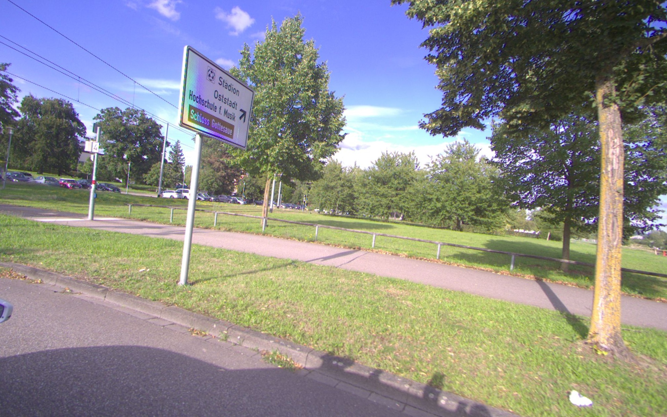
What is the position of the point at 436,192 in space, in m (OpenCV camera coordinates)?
(11.10, -2.69, 37.53)

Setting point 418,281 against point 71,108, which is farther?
point 71,108

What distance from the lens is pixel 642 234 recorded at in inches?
419

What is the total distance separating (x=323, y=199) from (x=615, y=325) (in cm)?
4554

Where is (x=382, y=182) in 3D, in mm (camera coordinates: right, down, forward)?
(6177, -4374, 44866)

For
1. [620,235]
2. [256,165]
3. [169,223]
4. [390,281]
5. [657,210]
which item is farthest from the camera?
[256,165]

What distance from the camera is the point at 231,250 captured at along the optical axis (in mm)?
9055

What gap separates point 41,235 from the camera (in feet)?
26.6

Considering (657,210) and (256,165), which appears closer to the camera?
(657,210)

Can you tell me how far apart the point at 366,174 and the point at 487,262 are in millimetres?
32424

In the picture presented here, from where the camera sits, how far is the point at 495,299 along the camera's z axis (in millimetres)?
7079

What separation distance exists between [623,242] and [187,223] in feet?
47.7

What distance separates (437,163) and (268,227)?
27.6 meters

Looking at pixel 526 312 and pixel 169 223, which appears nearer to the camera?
pixel 526 312

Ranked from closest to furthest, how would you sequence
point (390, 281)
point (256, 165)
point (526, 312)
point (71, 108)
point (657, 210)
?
point (526, 312)
point (390, 281)
point (657, 210)
point (256, 165)
point (71, 108)

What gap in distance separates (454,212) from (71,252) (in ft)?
112

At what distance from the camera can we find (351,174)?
48.4 meters

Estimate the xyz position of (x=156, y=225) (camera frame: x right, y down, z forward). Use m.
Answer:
(-7.26, 0.30, 13.92)

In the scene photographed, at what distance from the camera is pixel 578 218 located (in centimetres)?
1101

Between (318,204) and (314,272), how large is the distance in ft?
137

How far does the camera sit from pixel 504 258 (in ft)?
44.6

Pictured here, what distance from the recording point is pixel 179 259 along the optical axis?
7304 mm

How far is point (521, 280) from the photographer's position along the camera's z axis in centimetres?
966
